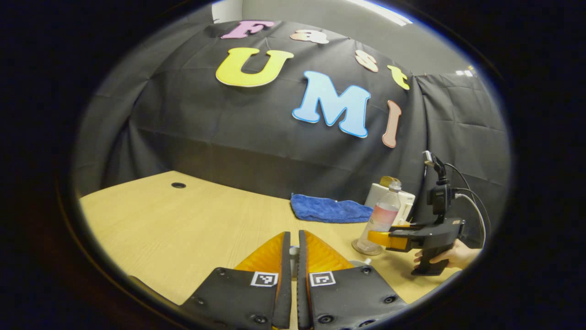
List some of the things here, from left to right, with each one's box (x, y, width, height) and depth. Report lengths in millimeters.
letter a: [216, 48, 77, 39]; 509 mm
blue towel: [291, 193, 82, 30]; 497 mm
blue letter M: [293, 71, 78, 67]; 615 mm
white box: [364, 183, 51, 43]; 604 mm

